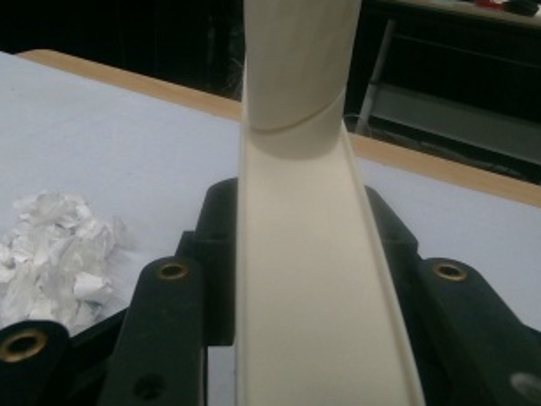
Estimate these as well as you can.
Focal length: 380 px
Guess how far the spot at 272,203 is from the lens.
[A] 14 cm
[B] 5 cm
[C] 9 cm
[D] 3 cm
C
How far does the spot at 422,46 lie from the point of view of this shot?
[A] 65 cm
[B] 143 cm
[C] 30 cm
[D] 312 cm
B
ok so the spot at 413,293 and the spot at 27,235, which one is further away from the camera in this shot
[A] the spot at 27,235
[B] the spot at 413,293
A
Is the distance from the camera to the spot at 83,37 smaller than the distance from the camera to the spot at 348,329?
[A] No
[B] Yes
A
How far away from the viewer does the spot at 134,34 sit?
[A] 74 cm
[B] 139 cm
B
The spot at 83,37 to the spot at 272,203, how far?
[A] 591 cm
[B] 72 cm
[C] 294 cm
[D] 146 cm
D
